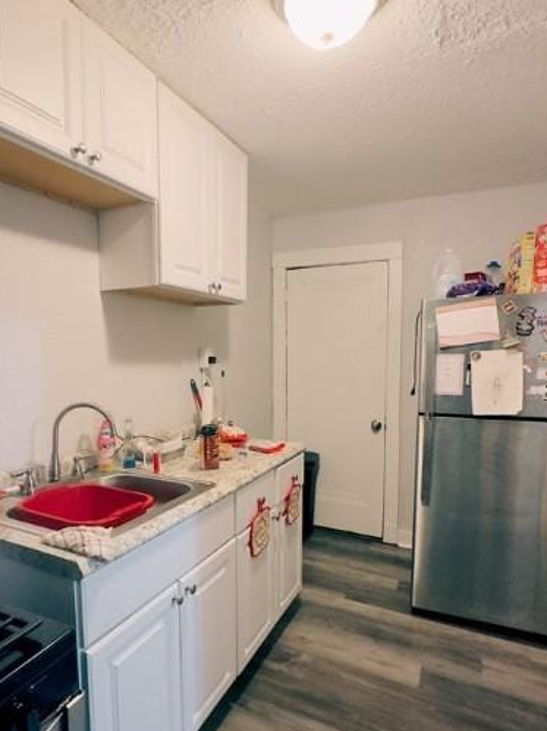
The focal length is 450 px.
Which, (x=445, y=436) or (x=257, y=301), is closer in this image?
(x=445, y=436)

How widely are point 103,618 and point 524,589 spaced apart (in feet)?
6.61

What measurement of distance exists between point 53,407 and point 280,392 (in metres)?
2.06

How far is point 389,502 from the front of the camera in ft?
10.4

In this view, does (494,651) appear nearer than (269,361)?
Yes

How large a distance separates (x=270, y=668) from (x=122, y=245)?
6.16 ft

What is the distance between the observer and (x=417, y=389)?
2.39 m

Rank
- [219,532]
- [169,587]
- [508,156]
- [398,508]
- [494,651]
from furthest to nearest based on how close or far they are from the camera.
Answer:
[398,508] → [508,156] → [494,651] → [219,532] → [169,587]

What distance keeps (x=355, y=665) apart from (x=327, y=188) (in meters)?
2.60

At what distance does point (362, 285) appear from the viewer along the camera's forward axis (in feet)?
10.6

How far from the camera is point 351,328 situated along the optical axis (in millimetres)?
3270

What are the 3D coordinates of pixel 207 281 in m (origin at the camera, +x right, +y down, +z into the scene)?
(-0.31, -0.37, 2.02)

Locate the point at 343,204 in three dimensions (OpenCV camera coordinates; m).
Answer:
(0.46, -1.07, 3.21)

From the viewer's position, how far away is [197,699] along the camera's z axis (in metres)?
1.36

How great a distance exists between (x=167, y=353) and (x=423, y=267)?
6.00ft

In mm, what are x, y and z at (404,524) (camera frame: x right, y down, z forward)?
(904, 1139, 3170)

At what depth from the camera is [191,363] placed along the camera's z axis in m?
2.46

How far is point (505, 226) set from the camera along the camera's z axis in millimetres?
2968

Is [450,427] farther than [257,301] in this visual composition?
No

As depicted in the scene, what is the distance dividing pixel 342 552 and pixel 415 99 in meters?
2.58

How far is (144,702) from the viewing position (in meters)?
1.12

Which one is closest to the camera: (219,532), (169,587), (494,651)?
(169,587)

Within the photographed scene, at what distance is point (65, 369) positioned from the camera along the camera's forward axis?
165cm
